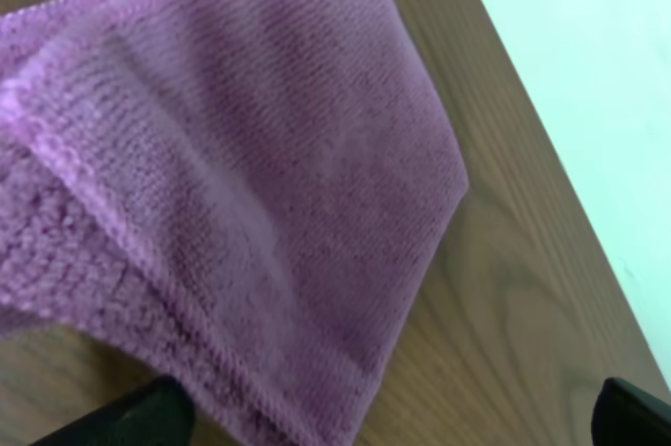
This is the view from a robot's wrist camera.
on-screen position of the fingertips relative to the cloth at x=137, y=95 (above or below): Below.
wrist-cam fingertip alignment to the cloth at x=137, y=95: 46 millimetres to the left and 61 millimetres up.
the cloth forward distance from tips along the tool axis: 14 millimetres.
